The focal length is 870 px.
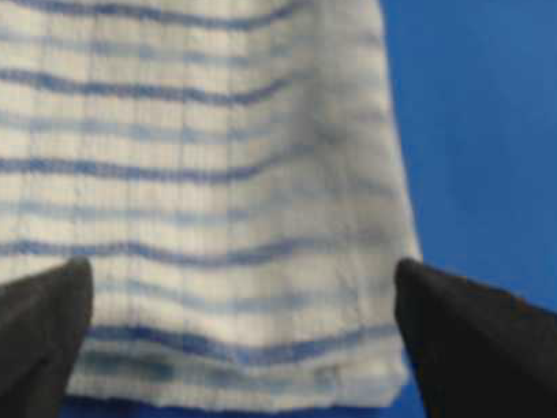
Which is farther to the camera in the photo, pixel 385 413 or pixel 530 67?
pixel 530 67

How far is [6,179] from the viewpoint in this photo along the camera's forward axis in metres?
0.229

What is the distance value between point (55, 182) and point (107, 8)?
60 mm

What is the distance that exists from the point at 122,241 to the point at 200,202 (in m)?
0.025

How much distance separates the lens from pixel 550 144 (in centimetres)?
27.5

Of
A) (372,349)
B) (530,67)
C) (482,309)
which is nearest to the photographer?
(482,309)

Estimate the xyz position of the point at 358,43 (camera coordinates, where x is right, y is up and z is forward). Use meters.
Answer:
(0.023, 0.047, 0.252)

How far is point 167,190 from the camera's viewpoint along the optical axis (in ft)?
0.785

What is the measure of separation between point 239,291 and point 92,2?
0.328 feet

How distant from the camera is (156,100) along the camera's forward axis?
25.0 cm

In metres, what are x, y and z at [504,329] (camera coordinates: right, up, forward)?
(0.031, -0.016, 0.120)

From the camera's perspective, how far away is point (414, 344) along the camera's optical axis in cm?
15.3

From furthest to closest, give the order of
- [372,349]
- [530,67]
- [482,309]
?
[530,67]
[372,349]
[482,309]

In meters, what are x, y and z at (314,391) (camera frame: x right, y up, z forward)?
(0.009, -0.044, 0.212)

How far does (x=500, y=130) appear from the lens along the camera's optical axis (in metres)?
0.273

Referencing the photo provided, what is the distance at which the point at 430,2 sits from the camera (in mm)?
290

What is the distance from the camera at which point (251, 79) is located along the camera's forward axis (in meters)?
0.256

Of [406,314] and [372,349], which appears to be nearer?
[406,314]

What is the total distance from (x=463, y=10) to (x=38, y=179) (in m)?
0.149

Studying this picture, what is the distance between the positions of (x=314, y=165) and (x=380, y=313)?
0.046m

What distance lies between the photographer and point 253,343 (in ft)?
0.704

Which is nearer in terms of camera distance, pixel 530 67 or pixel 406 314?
pixel 406 314
